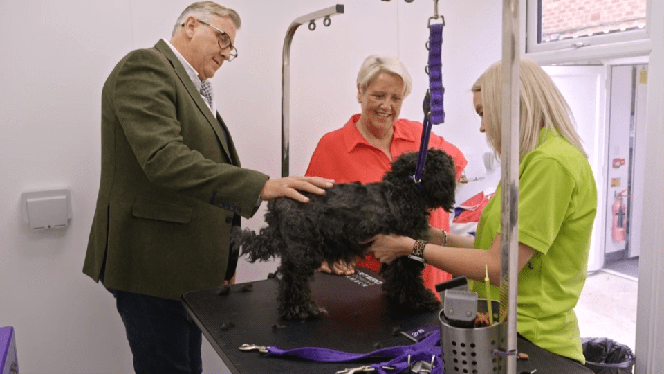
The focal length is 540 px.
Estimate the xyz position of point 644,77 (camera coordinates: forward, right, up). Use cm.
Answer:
(358, 209, 73)

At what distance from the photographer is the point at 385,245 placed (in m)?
1.67

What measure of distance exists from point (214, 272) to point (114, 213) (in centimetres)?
43

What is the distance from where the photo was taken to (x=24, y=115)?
2.48 metres

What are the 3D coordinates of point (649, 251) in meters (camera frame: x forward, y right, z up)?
(2.52, 1.49, -0.30)

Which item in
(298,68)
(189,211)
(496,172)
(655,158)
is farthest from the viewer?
(496,172)

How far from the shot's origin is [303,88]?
3199mm

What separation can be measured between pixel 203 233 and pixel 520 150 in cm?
117

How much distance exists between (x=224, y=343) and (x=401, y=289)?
0.60 m

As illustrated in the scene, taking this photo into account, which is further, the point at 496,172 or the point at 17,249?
the point at 496,172

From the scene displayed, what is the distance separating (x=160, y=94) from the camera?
1.81 metres

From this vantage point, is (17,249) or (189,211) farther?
(17,249)

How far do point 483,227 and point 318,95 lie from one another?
1.85 m

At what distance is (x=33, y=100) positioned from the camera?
249cm

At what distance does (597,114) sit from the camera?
4188 millimetres

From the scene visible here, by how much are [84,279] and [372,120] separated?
1631mm

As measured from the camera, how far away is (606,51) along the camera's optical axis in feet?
9.43

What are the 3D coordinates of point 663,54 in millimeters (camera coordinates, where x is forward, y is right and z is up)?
(2396, 1482, 592)

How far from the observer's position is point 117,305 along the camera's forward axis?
207cm

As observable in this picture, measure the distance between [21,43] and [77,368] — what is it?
1.59 meters

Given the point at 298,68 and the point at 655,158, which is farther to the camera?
the point at 298,68

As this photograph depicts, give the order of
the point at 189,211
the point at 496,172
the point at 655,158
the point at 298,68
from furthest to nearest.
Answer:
the point at 496,172 > the point at 298,68 > the point at 655,158 > the point at 189,211

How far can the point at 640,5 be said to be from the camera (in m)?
2.79
